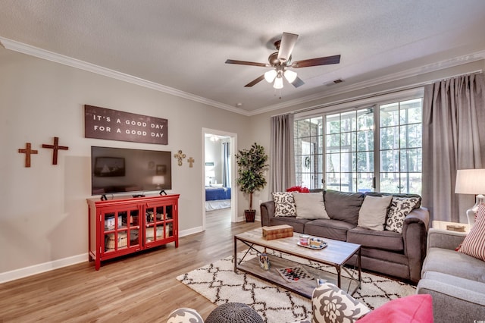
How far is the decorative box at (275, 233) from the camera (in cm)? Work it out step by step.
Opposite edges: (262, 233), (293, 231)
Real span ≈ 36.3 cm
Span in the image = √((293 − 262)² + (233 − 231)²) = 31 px
Focal length ≈ 220 px
Depth = focal length × real span ÷ span in the image = 220 × 36.3 ÷ 31 = 257.6 cm
